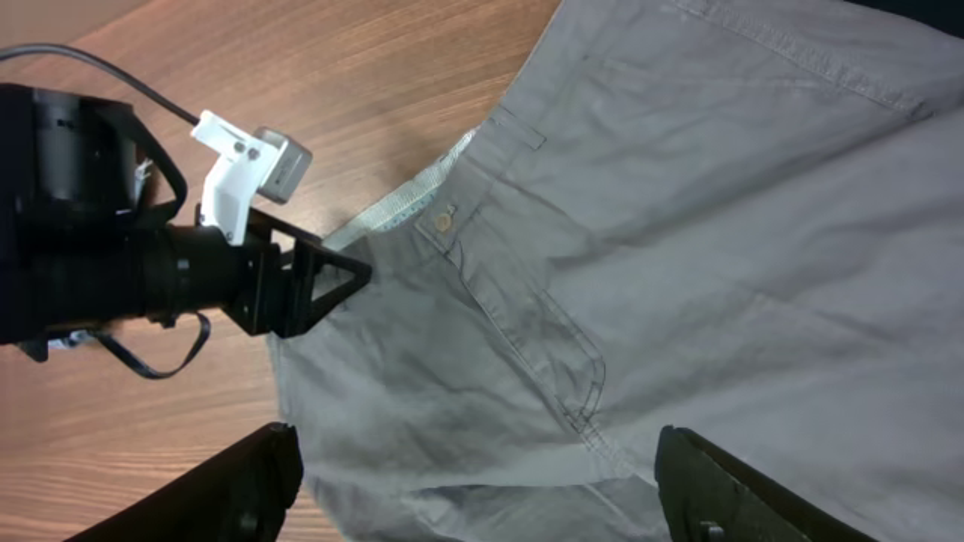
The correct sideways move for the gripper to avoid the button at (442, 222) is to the right.
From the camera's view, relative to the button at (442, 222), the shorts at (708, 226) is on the right.
